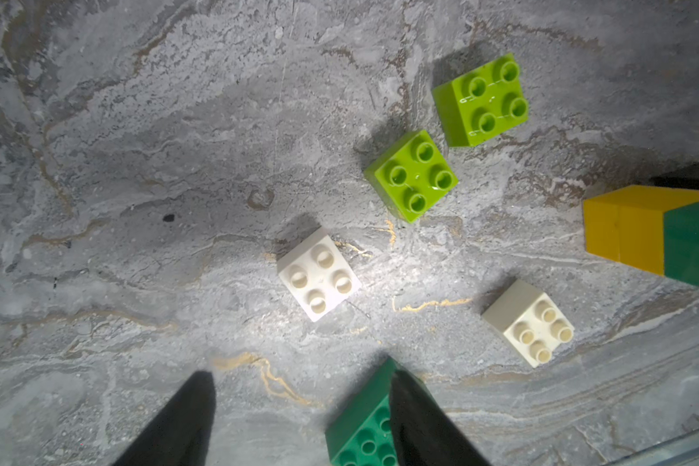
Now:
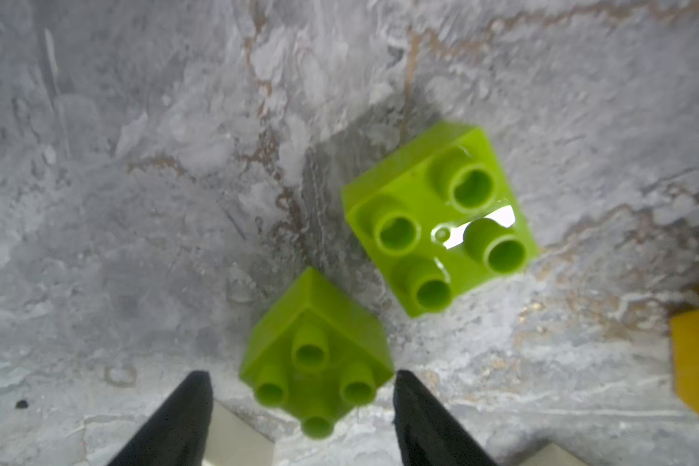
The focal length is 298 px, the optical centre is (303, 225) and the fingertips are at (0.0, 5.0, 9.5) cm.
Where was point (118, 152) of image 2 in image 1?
[320, 41]
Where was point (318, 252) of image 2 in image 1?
[413, 125]
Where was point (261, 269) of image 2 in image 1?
[379, 130]
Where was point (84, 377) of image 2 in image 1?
[232, 197]
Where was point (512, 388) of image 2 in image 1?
[500, 235]
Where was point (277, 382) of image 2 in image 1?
[405, 167]
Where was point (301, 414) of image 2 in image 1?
[412, 190]
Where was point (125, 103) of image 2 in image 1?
[334, 15]
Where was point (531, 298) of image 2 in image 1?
[513, 173]
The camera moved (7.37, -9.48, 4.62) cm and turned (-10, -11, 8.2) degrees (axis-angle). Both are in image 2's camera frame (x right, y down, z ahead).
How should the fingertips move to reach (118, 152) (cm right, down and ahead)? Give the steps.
Same point in image 1: (320, 41)
Lens distortion: small
Corrected for the turn = (320, 41) rotated by (10, 11, -8.2) degrees = (350, -51)
Shift in x = 350 - 118 = 232 px
Pixels from centre = 350 - 303 = 47 px
Depth = (focal length * move right - pixels from centre * move ahead) / shift = (298 * 7.37 - 47 * 4.62) / 232 = (2196.26 - 217.14) / 232 = 1979.12 / 232 = 8.5 cm
Right of the camera = (x - centre x) * depth / focal length = (118 - 303) * 8.5 / 298 = -5.3 cm
Down from the camera = (y - centre y) * depth / focal length = (152 - 225) * 8.5 / 298 = -2.1 cm
From the fingertips = (right, down, depth) - fingertips = (-5.3, -2.1, 8.5) - (0.0, 5.0, 9.5) = (-5.3, -7.1, -1.0) cm
Is that point where the fingertips would close? no
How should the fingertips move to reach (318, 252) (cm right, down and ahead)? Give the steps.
Same point in image 1: (413, 125)
Lens distortion: small
Corrected for the turn = (413, 125) rotated by (10, 11, -8.2) degrees = (474, 27)
Shift in y = 27 - 252 = -225 px
Pixels from centre = 27 - 225 = -198 px
Depth = (focal length * move down - pixels from centre * move ahead) / shift = (298 * (-9.48) - (-198) * 4.62) / (-225) = (-2825.04 - (-914.76)) / (-225) = -1910.28 / (-225) = 8.5 cm
Right of the camera = (x - centre x) * depth / focal length = (318 - 303) * 8.5 / 298 = 0.4 cm
Down from the camera = (y - centre y) * depth / focal length = (252 - 225) * 8.5 / 298 = 0.8 cm
From the fingertips = (right, down, depth) - fingertips = (0.4, 0.8, 8.5) - (0.0, 5.0, 9.5) = (0.4, -4.2, -1.0) cm
Is that point where the fingertips would close? no
